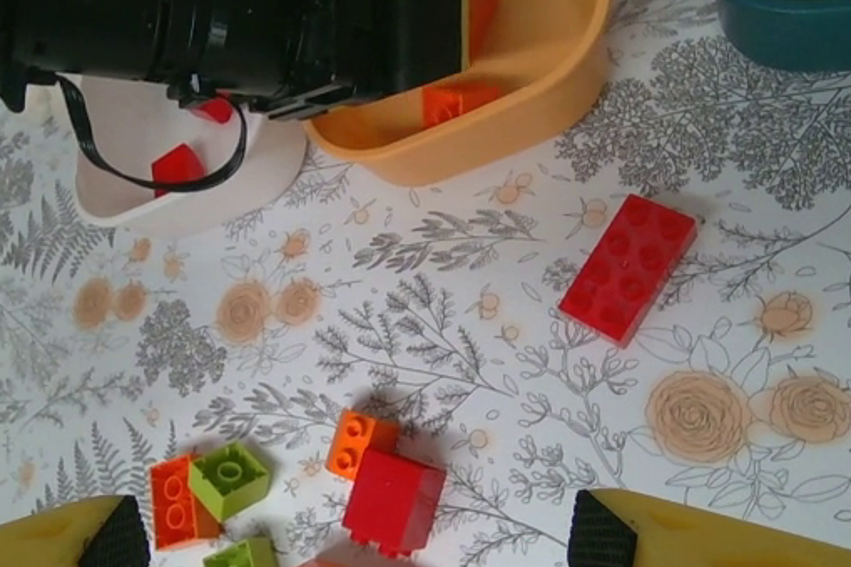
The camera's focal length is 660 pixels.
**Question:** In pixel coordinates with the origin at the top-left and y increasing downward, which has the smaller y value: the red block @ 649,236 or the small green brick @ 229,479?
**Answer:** the red block

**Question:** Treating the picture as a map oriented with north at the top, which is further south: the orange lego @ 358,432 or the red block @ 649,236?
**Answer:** the orange lego

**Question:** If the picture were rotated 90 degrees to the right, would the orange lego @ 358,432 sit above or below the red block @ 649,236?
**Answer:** above

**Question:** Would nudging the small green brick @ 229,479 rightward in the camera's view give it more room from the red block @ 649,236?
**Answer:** no

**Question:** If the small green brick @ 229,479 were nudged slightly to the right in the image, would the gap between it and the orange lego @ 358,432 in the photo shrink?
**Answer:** yes

